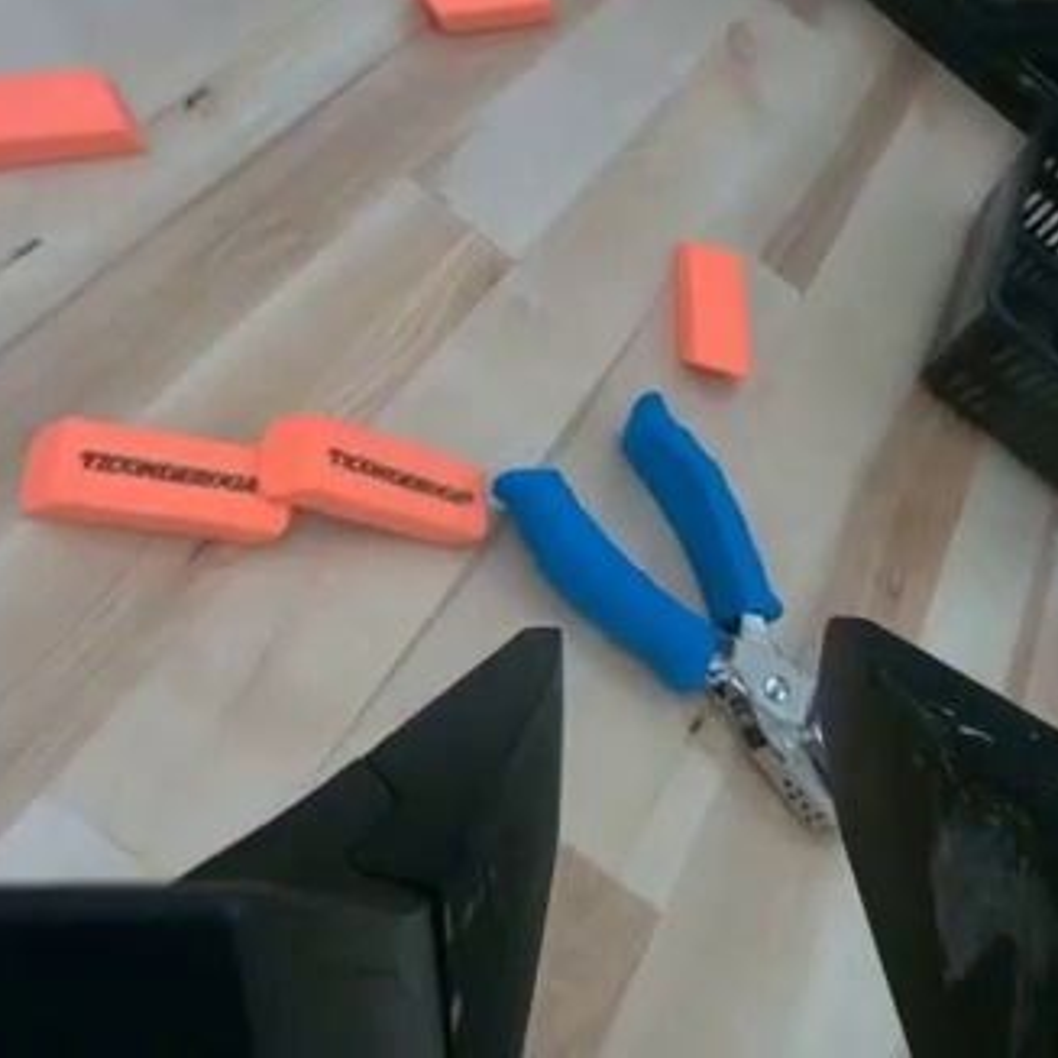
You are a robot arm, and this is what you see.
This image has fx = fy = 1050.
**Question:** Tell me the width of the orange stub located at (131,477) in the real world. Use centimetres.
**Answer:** 2.3 centimetres.

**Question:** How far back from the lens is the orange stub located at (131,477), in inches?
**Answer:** 9.4 inches.

